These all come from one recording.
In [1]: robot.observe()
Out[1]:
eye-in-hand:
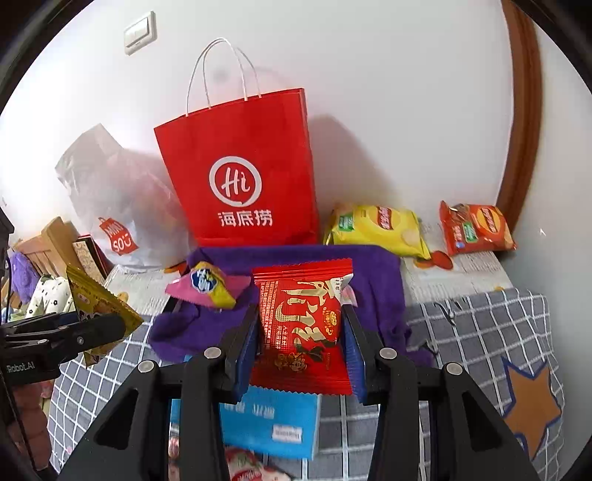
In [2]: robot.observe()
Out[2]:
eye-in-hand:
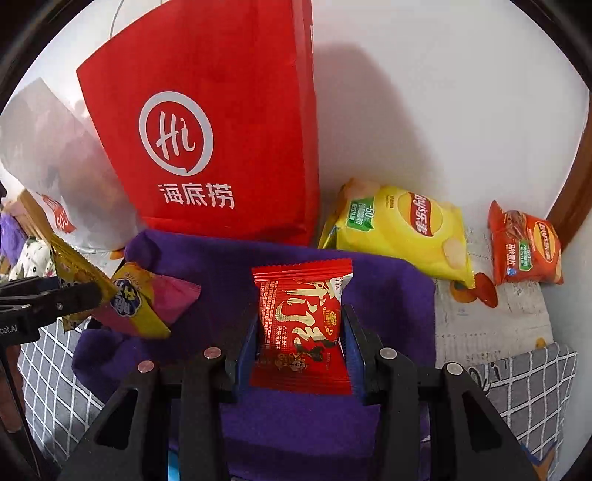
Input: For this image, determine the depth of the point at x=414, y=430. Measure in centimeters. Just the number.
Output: 4.1
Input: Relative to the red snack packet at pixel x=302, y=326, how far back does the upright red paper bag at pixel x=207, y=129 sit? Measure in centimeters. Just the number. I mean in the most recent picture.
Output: 4.2
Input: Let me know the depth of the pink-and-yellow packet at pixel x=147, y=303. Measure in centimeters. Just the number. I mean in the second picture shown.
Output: 17.1
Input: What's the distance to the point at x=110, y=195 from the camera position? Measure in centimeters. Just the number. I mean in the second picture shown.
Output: 22.4
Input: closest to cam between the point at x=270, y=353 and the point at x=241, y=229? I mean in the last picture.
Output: point at x=270, y=353
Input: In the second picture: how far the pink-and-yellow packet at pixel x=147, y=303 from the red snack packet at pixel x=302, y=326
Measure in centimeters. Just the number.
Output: 15.7
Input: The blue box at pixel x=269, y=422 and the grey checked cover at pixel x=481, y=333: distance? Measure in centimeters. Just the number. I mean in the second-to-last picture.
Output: 30.2
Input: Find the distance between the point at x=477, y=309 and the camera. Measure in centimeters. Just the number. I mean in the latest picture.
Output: 20.3
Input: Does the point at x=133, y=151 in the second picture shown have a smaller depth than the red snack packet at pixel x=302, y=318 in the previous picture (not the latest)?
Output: Nope
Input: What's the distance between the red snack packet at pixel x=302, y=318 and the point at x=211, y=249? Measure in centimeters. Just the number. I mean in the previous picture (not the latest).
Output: 33.5
